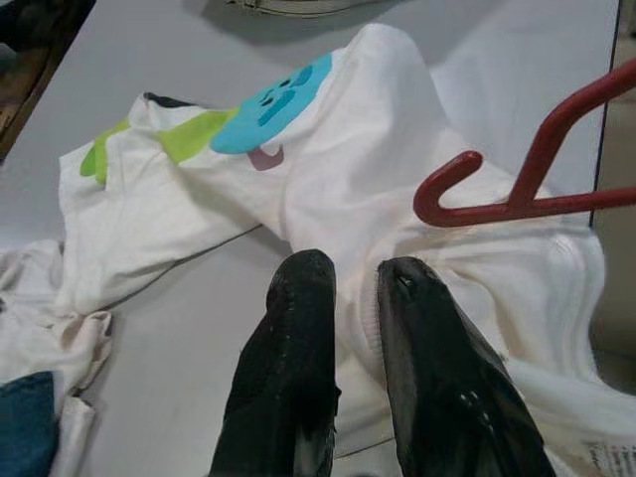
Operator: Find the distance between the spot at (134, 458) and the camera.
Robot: I'd say 270 millimetres.
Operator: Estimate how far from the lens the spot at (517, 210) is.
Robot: Roughly 113 millimetres from the viewpoint.
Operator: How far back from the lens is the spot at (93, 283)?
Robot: The depth is 334 millimetres.
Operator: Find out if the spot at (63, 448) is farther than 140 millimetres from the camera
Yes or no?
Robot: yes
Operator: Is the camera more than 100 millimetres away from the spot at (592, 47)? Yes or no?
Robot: yes
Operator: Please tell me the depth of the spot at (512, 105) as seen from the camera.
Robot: Around 236 millimetres.
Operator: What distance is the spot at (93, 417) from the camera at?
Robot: Close to 301 millimetres.
